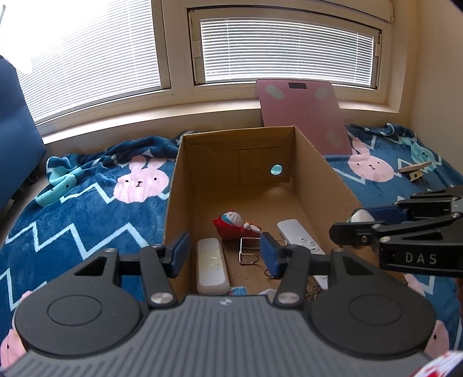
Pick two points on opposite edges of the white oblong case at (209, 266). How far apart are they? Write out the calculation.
Physical size ≈ 4.1 cm
Opposite edges: (195, 267), (226, 265)
Apparent size = sqrt((226 - 195)^2 + (267 - 265)^2) = 31 px
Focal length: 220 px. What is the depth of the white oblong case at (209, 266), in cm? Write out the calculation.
Depth = focal length * physical size / apparent size = 220 * 4.1 / 31 = 29.1 cm
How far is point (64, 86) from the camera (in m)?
0.562
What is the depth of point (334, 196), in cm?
26.6
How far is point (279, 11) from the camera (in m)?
0.491
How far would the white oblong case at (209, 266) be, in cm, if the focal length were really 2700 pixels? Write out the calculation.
Depth = focal length * physical size / apparent size = 2700 * 4.1 / 31 = 357.1 cm
